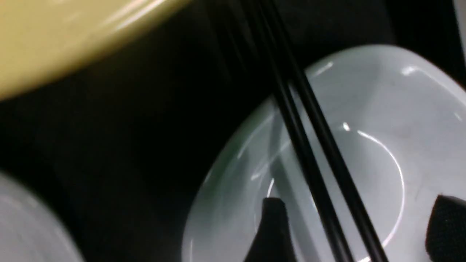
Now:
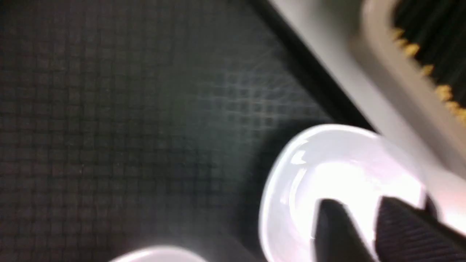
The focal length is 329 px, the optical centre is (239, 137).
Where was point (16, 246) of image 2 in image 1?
out of view
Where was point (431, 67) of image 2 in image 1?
out of view
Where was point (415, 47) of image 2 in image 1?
out of view
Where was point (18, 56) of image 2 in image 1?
out of view
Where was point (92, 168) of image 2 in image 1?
out of view
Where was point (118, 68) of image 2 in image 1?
out of view
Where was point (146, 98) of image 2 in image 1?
out of view
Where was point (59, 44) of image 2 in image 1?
out of view
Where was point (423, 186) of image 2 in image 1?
out of view
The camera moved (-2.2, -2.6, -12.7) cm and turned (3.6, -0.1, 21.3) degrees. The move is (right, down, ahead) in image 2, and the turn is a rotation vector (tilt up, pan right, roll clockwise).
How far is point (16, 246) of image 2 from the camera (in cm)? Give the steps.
Same point in image 1: out of view, so can't triangulate
Estimated depth ≈ 23.5 cm
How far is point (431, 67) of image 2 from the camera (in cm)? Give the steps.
Same point in image 1: out of view, so can't triangulate
Estimated depth ≈ 27.5 cm
